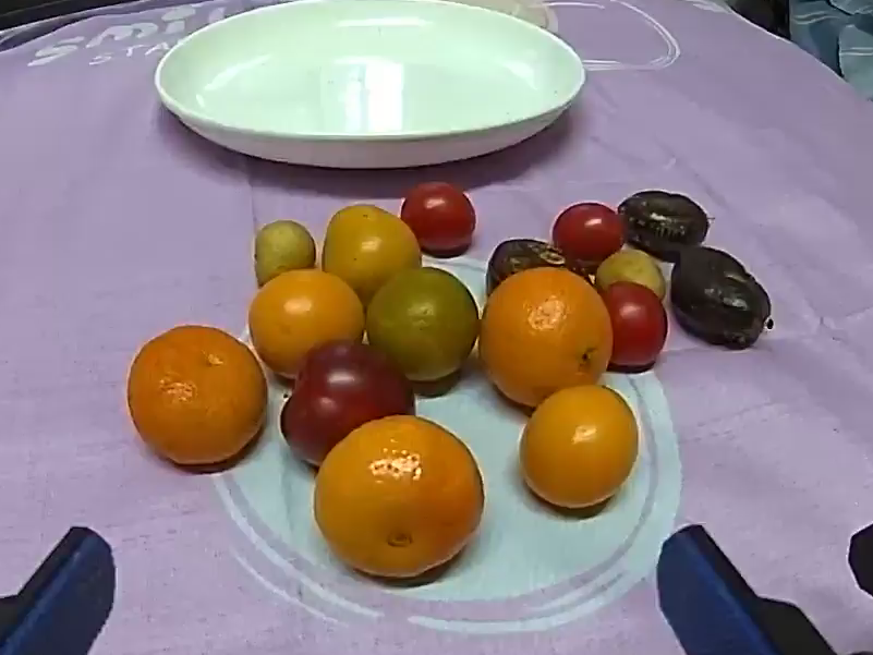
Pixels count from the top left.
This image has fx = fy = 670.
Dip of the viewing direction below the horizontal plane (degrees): 43
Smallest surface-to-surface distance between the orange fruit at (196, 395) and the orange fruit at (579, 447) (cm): 7.7
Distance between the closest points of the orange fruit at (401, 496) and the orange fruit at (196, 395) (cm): 3.7
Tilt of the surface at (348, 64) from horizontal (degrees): 4
